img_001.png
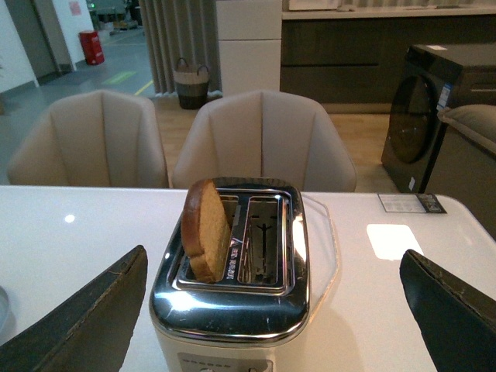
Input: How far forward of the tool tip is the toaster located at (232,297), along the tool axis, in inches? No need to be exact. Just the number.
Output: 5
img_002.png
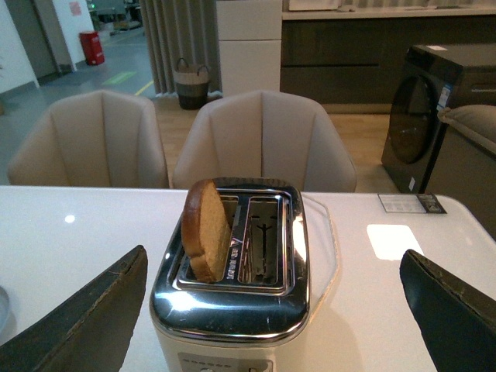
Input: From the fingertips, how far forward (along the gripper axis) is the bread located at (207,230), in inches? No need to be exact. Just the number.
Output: 7
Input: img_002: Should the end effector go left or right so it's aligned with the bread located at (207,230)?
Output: left
